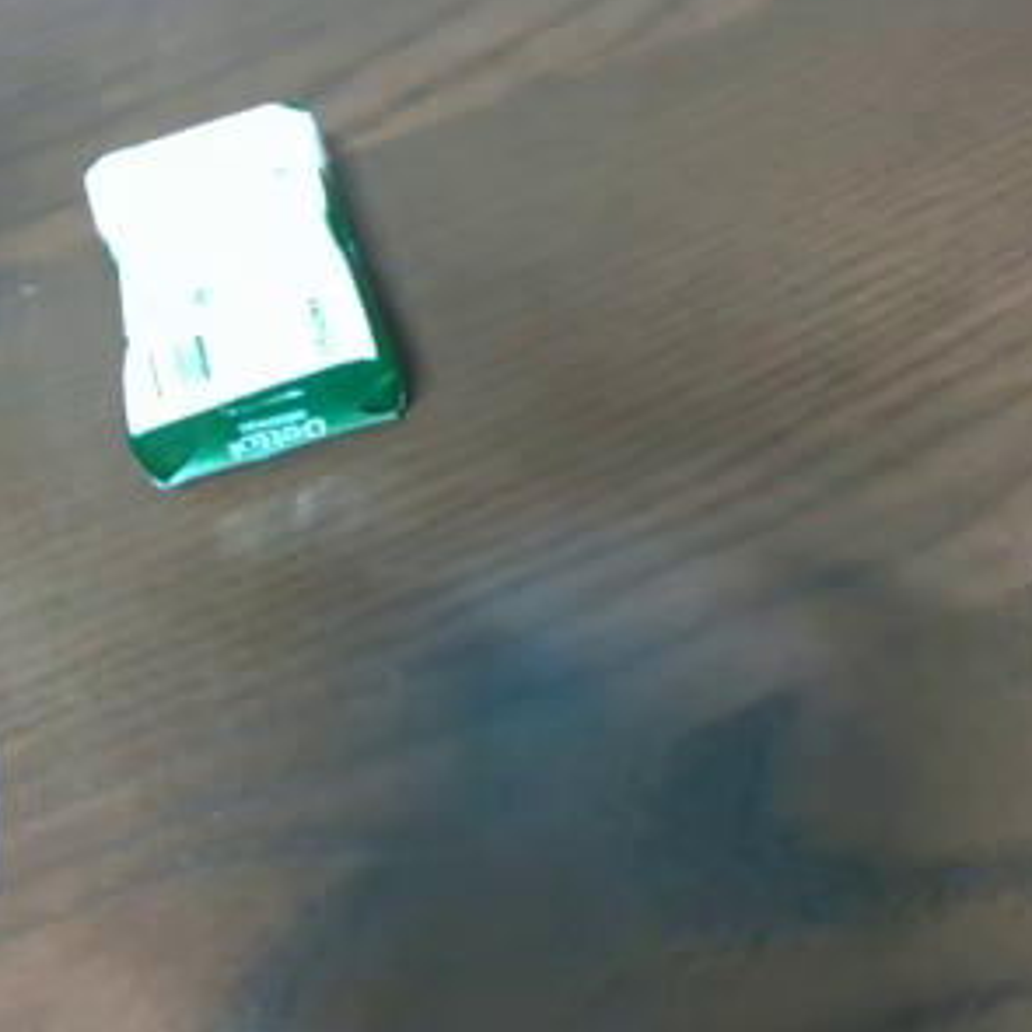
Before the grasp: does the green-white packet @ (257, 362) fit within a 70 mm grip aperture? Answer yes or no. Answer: yes
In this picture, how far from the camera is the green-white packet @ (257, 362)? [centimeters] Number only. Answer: 23.4
